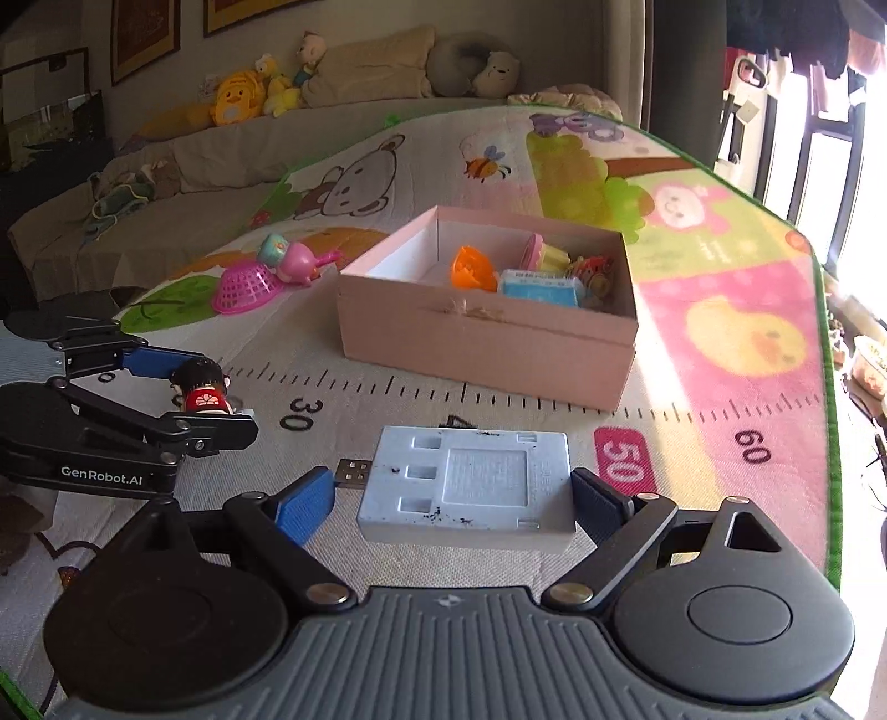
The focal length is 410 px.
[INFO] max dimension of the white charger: 2.5 inches
